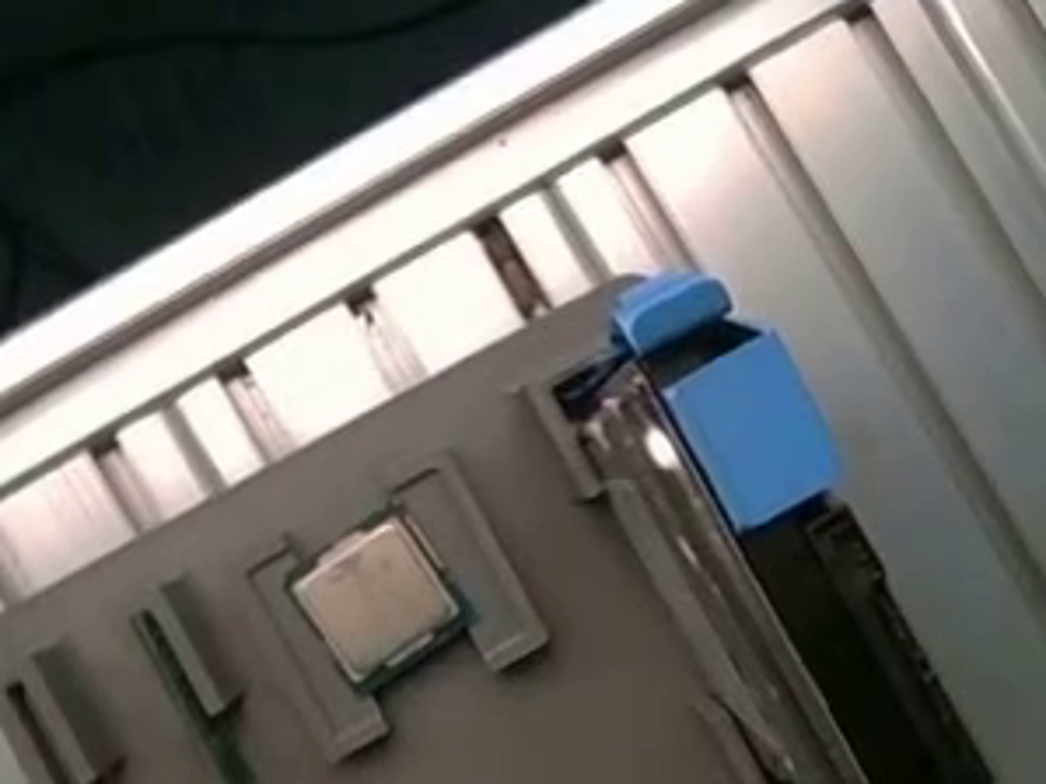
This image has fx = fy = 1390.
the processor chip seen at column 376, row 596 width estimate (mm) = 35
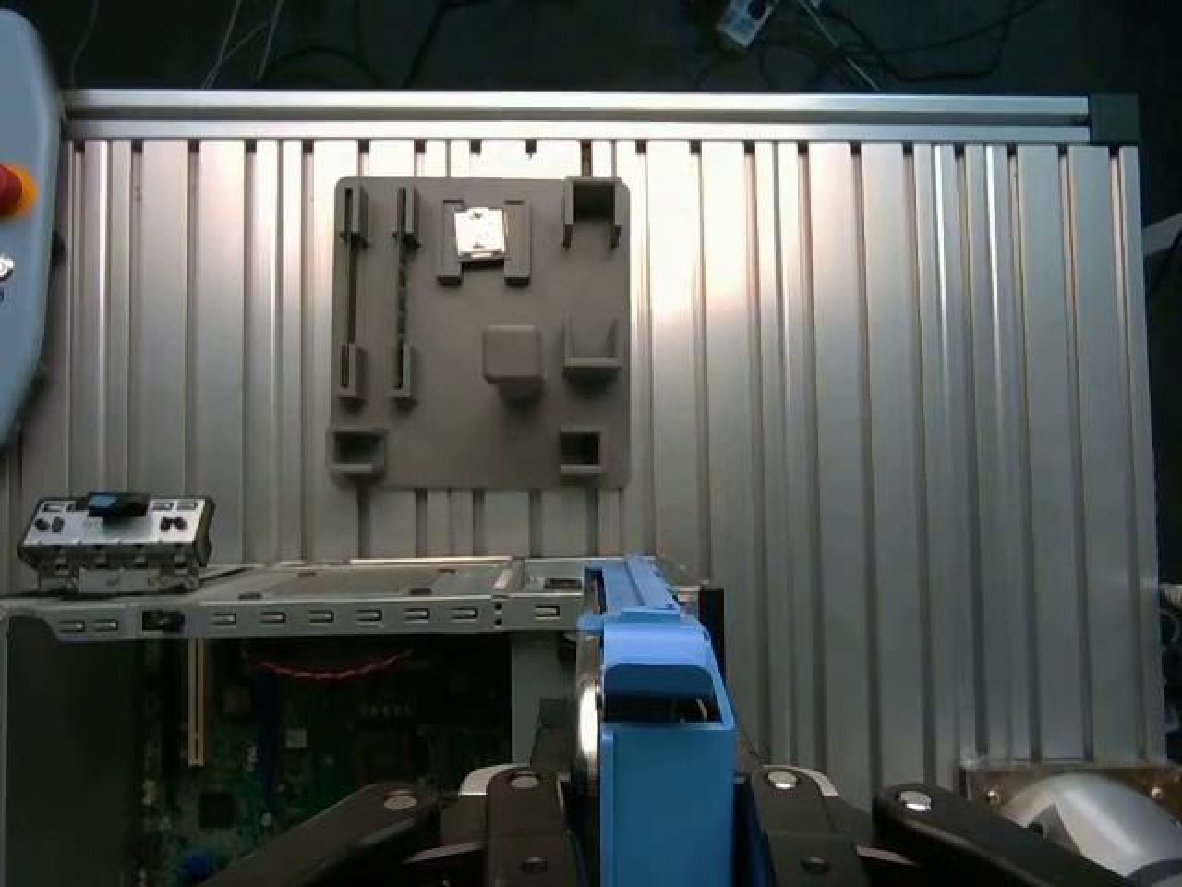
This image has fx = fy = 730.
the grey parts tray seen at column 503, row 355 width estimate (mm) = 203
